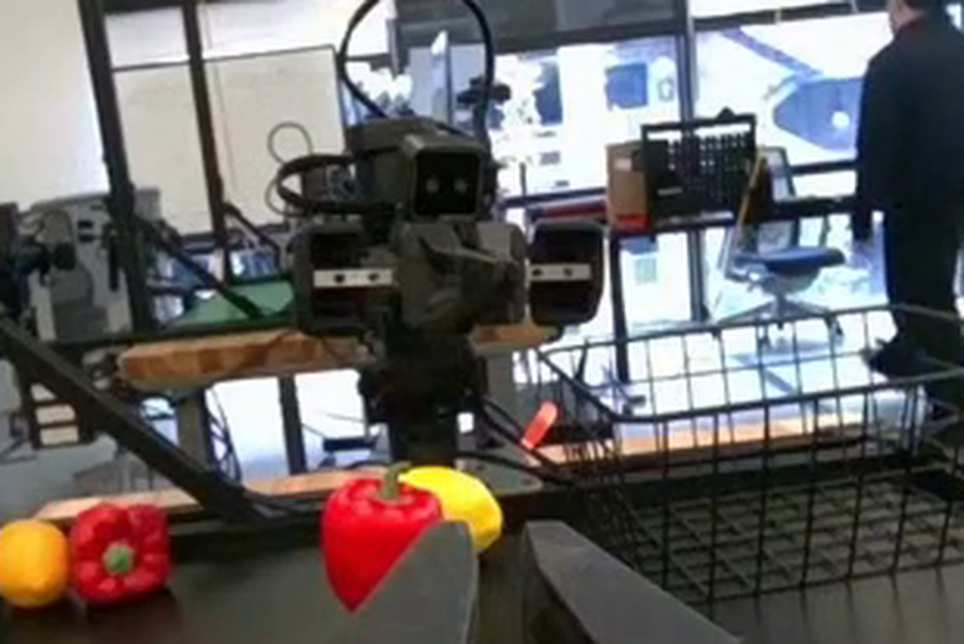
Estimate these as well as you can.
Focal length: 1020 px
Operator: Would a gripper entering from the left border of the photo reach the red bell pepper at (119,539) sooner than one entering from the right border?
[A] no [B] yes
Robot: [B] yes
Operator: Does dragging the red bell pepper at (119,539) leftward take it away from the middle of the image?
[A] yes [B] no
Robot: [A] yes
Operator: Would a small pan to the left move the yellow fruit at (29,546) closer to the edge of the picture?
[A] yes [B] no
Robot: [B] no
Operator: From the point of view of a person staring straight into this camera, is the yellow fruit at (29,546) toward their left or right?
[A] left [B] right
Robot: [B] right
